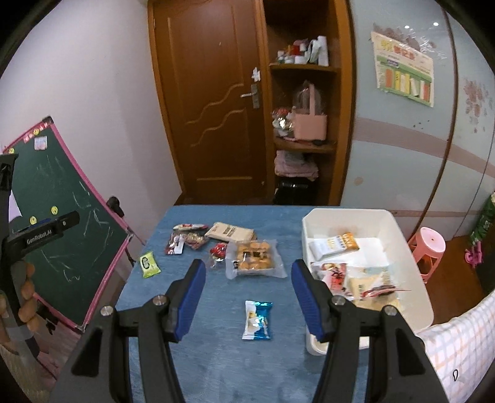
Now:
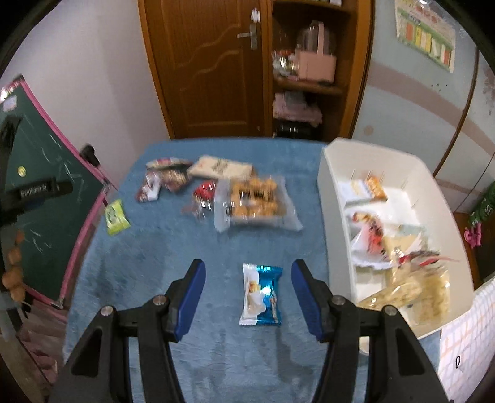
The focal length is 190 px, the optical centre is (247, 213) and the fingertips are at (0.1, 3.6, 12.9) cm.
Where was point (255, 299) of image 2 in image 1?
[252, 322]
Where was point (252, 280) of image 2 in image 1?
[251, 310]
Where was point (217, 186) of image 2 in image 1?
[227, 246]
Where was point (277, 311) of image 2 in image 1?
[268, 330]
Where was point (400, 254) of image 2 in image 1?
[363, 290]
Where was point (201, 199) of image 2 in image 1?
[216, 256]
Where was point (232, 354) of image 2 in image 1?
[236, 360]
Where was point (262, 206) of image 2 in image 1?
[259, 262]
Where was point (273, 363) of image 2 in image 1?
[266, 366]
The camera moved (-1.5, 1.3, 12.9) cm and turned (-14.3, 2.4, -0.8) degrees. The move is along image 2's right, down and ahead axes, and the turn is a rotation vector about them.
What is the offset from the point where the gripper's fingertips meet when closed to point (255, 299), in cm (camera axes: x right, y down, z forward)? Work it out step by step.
Match in image 1: (252, 322)
Lens distortion: too large to triangulate
Depth by eye ~ 21.1 cm
Right of the camera ~ 0.9 cm
Down from the camera ~ 10.3 cm
From the fingertips = (right, down, depth) - fingertips = (0.9, 10.3, 21.1) - (0.1, 3.6, 12.9) = (0.8, 6.7, 8.2) cm
Would closing now pinch that exact spot? no
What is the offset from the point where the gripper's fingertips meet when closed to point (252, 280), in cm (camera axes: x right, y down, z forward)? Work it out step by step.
Match in image 1: (251, 310)
Lens distortion: too large to triangulate
Depth by eye ~ 22.8 cm
Right of the camera ~ 0.5 cm
Down from the camera ~ 8.4 cm
From the fingertips = (right, down, depth) - fingertips = (0.5, 8.4, 22.8) - (0.1, 3.6, 12.9) = (0.4, 4.8, 9.9) cm
Would closing now pinch that exact spot? no
